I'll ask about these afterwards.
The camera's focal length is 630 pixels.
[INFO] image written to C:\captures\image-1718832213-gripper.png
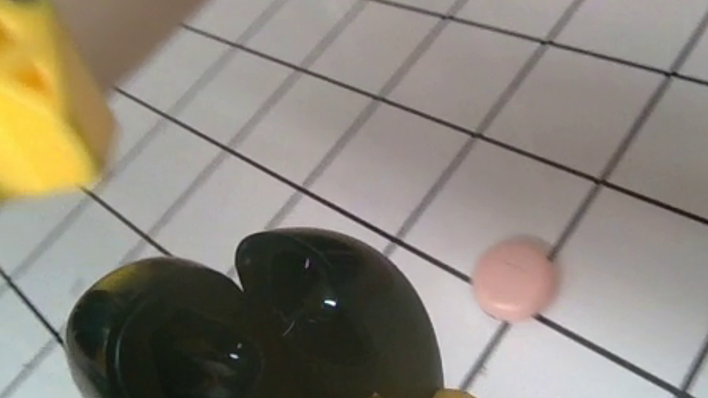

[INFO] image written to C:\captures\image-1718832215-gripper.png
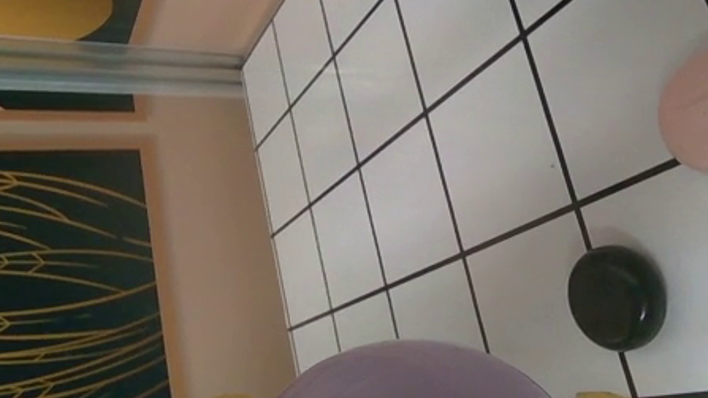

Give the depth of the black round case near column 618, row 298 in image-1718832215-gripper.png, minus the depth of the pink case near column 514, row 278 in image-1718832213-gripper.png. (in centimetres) -8.3 centimetres
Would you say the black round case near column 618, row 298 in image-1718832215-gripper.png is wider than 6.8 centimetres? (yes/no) No
